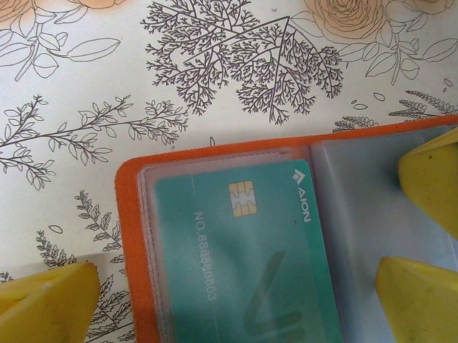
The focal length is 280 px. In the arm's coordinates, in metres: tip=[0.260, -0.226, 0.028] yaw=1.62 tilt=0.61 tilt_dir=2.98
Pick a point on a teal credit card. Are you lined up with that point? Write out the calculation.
Teal credit card: at (248, 280)
Where the gripper would land if lowered straight down: (236, 273)
Gap right in the image ≈ 0.004 m
Gap up in the image ≈ -0.001 m
Image right, in the arm's axes = (cos(yaw), sin(yaw)) = (cos(1.62), sin(1.62)) = (-0.049, 0.999)
Image up, in the arm's axes = (-sin(yaw), cos(yaw)) = (-0.999, -0.049)
Move = gap right × image right + gap up × image up = 0.004 × (-0.049, 0.999) + (-0.001) × (-0.999, -0.049) = (0.001, 0.004) m
New position = tip + move = (0.260, -0.226) + (0.001, 0.004) = (0.261, -0.222) m
Distance to move = √(0.001² + 0.004²) = 0.004 m
Lined up (within 0.02 m)? 0.004 < 0.02, so yes
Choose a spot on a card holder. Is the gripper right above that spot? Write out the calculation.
Card holder: at (353, 163)
Where the gripper would land if lowered straight down: (236, 273)
Gap right in the image ≈ 0.045 m
Gap up in the image ≈ 0.038 m
Image right, in the arm's axes = (cos(yaw), sin(yaw)) = (cos(1.62), sin(1.62)) = (-0.049, 0.999)
Image up, in the arm's axes = (-sin(yaw), cos(yaw)) = (-0.999, -0.049)
Move = gap right × image right + gap up × image up = 0.045 × (-0.049, 0.999) + 0.038 × (-0.999, -0.049) = (-0.040, 0.043) m
New position = tip + move = (0.260, -0.226) + (-0.040, 0.043) = (0.220, -0.183) m
Distance to move = √((-0.040)² + 0.043²) = 0.059 m
Lined up (within 0.02 m)? 0.059 ≥ 0.02, so no
